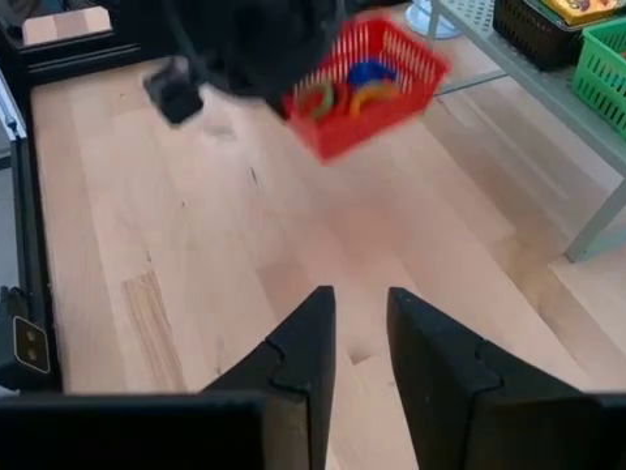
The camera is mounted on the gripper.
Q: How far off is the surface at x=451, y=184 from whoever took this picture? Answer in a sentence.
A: From the lens, the surface at x=451, y=184 is about 50.4 centimeters away.
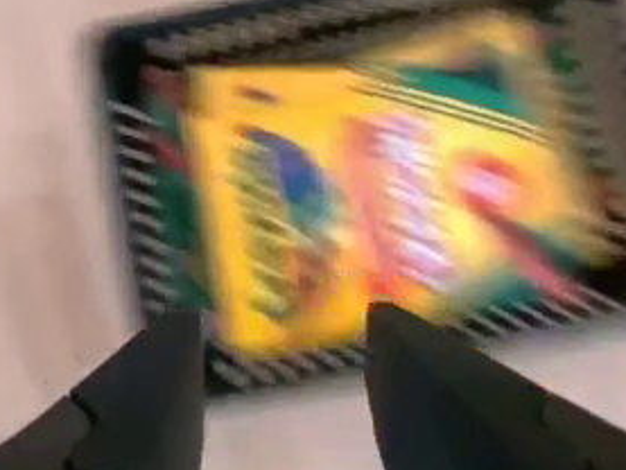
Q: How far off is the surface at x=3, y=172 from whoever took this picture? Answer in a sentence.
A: From the lens, the surface at x=3, y=172 is about 25.4 centimeters away.
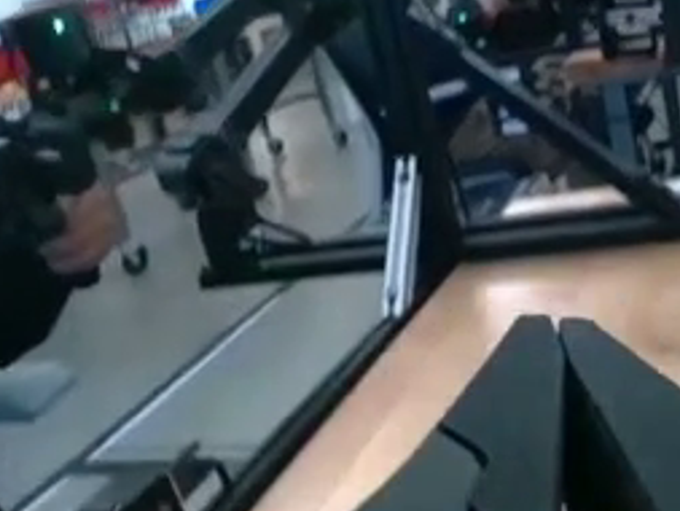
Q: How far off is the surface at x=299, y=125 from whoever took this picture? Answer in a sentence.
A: From the lens, the surface at x=299, y=125 is about 547.2 centimeters away.
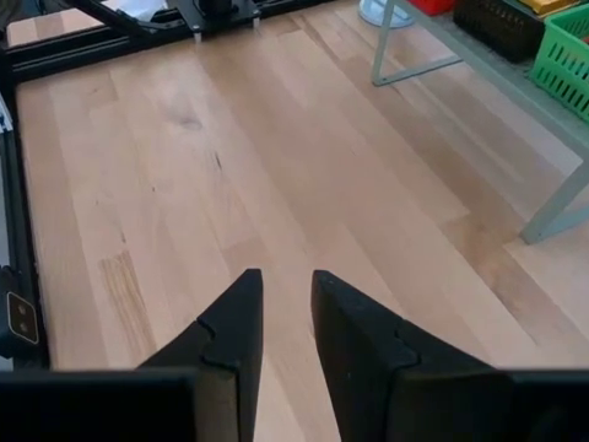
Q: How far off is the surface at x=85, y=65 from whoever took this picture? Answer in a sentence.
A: From the lens, the surface at x=85, y=65 is about 60.7 centimeters away.
